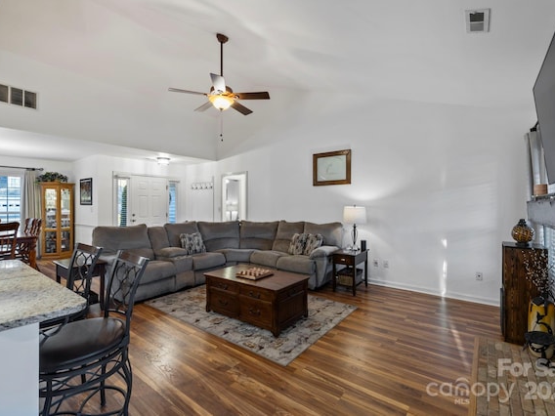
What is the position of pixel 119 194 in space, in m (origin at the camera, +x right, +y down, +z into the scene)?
(-3.52, -0.29, 6.68)

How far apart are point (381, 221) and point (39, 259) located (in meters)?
7.36

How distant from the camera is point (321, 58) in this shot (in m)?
3.19

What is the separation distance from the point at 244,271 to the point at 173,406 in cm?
171

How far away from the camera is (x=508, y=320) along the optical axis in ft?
8.64

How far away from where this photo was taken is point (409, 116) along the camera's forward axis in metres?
4.30

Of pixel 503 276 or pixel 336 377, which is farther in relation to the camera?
pixel 503 276

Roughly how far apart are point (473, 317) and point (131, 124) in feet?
20.0

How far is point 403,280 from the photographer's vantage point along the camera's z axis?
4398mm

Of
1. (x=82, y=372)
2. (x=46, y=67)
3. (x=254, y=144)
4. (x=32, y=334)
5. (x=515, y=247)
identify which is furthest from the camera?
(x=254, y=144)

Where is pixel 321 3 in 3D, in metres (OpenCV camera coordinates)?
(0.32, -1.47, 2.10)

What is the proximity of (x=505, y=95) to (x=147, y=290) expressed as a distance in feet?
15.9

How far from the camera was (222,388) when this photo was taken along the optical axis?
2.11 m

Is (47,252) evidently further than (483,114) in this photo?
Yes

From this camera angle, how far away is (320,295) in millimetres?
4137

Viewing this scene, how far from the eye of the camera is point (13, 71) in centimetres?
415

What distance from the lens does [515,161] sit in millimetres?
3539

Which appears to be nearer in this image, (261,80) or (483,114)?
(483,114)

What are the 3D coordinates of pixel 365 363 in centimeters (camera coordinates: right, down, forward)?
(73, 128, 238)

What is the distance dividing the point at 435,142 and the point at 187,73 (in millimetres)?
4076

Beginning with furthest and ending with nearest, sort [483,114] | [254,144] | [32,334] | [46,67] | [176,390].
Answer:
[254,144] → [46,67] → [483,114] → [176,390] → [32,334]

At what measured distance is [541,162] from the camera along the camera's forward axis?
3.00 meters

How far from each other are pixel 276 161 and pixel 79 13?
11.8ft
